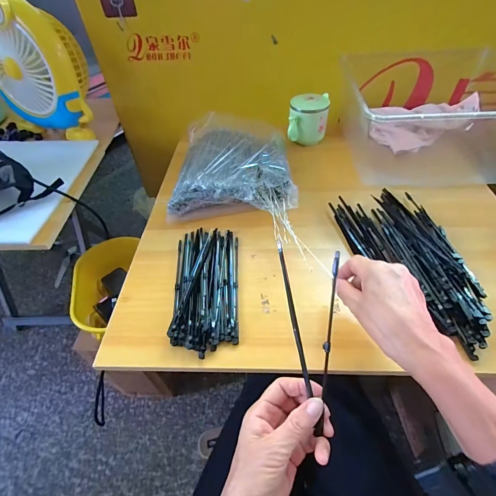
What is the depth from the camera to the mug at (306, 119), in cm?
64.0
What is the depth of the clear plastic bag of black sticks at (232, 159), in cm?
56.3
